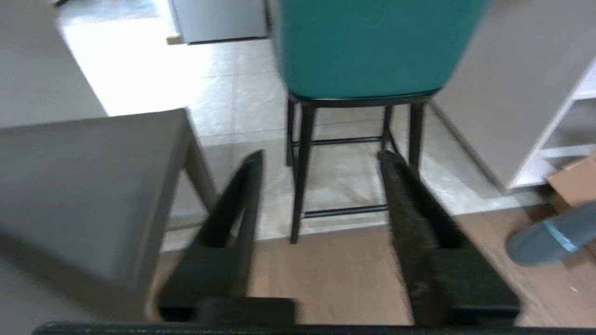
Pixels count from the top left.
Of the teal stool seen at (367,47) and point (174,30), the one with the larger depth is point (174,30).
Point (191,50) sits 7.0 ft from the camera.
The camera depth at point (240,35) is 7.2 ft.
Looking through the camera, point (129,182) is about 1.4 ft away.
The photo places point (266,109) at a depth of 5.1 ft.
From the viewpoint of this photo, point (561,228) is 2.8 ft away.
